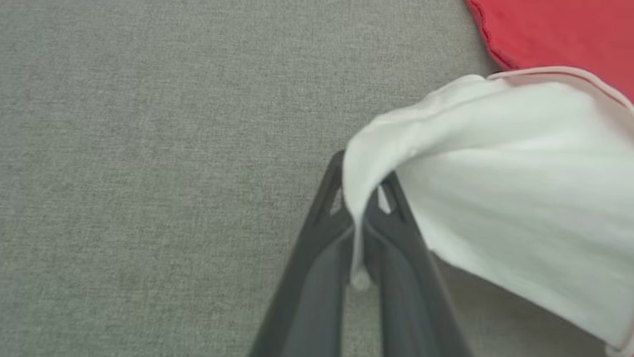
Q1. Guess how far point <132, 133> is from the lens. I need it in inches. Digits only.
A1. 7.9

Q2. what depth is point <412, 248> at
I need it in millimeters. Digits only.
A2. 75

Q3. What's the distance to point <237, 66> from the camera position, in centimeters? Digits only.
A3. 22.3

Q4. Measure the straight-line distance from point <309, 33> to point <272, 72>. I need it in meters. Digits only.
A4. 0.038

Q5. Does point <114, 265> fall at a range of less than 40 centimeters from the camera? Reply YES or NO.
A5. YES

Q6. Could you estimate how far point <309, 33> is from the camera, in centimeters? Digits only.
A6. 23.7

